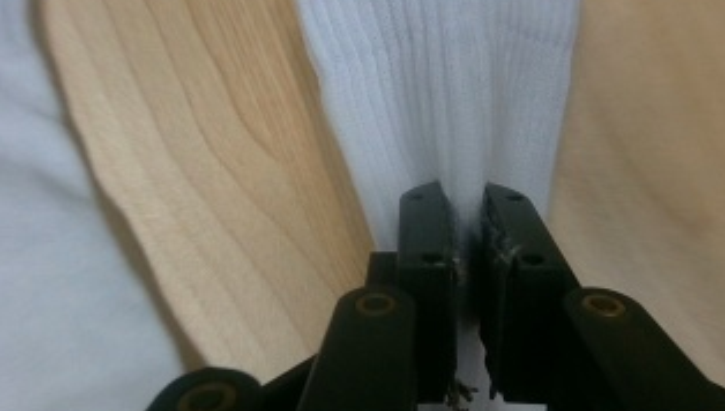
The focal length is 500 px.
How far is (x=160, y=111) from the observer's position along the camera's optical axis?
0.13 metres

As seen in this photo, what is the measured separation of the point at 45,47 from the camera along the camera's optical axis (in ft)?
0.42

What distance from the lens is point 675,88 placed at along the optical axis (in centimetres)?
12.7

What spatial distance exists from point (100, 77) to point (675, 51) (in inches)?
5.83

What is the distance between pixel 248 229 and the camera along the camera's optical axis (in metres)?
0.13

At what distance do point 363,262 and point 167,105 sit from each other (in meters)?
0.06

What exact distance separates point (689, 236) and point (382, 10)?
0.323 feet

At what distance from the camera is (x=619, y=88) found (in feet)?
0.42

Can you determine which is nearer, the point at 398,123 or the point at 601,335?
the point at 601,335

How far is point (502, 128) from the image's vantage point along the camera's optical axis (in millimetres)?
109

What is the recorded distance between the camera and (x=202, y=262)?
0.13 metres

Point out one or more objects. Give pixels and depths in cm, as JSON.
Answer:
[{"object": "white sock", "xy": [446, 68], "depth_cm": 10.3}]

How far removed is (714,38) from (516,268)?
0.10 meters

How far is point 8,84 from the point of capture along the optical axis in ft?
0.41

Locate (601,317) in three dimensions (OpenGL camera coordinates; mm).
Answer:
(33, -15, -66)

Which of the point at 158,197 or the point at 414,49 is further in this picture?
the point at 158,197

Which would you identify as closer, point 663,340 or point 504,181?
point 663,340

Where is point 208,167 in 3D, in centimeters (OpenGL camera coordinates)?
(-3.7, 0.9, -12.7)
